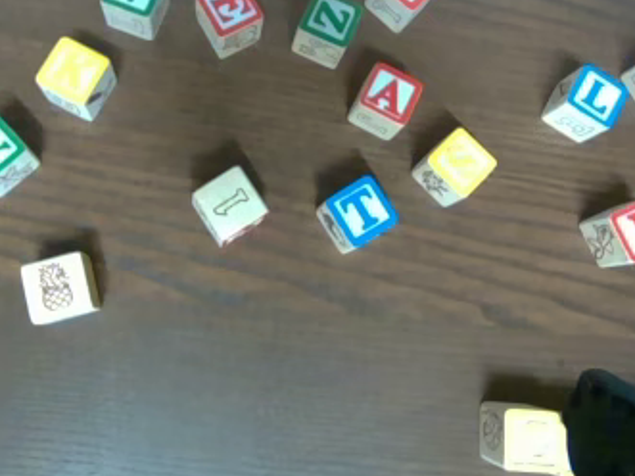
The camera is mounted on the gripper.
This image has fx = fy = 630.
To keep a napkin apart from the yellow block at pixel 75,64, which side of the photo, right or left, should it be placed on?

Right.

To look directly at the yellow block at pixel 75,64, should a person facing the camera head-on turn right or left?

Right.

